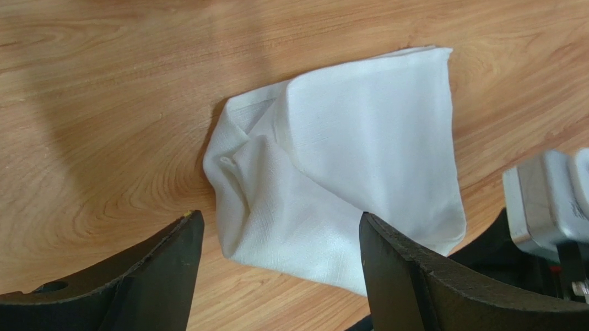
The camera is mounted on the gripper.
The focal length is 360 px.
> depth from camera for the spot at pixel 403,215
A: 0.306 m
B: 0.632 m
A
> Tell me the distance between the camera and the spot at pixel 148,253.
A: 0.094 m
B: 0.046 m
C: 0.023 m
D: 0.193 m
A
> the depth at the napkin at 340,164?
A: 0.158 m
B: 0.436 m
C: 0.262 m
D: 0.095 m
C
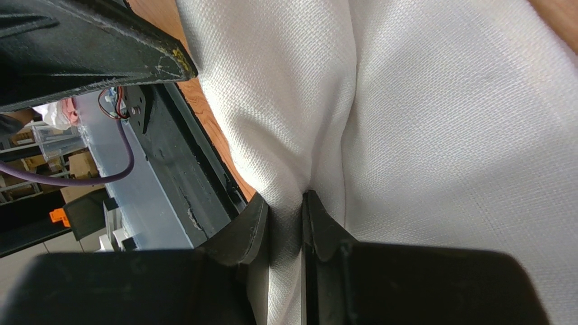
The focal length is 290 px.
> depth from camera for the spot at pixel 478,227
A: 0.102 m
B: 0.052 m
C: 0.026 m
A
> Tell me the distance between the camera and the cloth at 441,135.
A: 0.101 m
B: 0.170 m
C: 0.478 m
D: 0.285 m
A
> the depth at the spot at pixel 269,122?
A: 0.057 m
B: 0.040 m
C: 0.080 m
D: 0.113 m
D
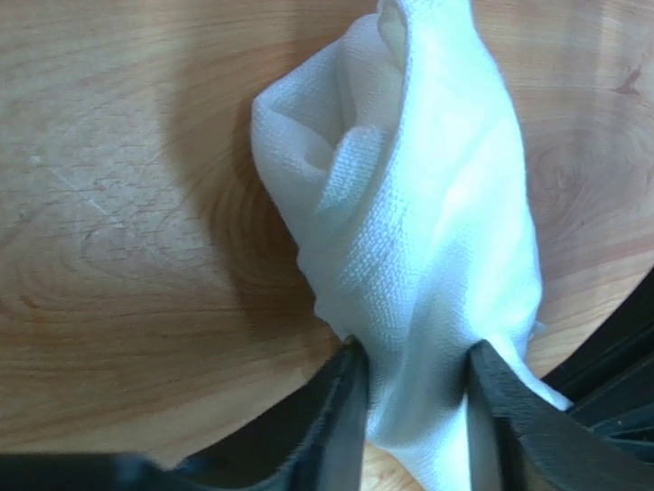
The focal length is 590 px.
> depth from camera for the roll at 417,180
A: 0.086 m
B: 0.060 m
C: 0.175 m
D: 0.122 m
D
> Tell me the distance between the camera and the spot at pixel 227,51.
A: 0.045 m
B: 0.076 m
C: 0.130 m
C
> the depth at the spot at pixel 11,403?
A: 0.114 m
B: 0.052 m
C: 0.024 m
A
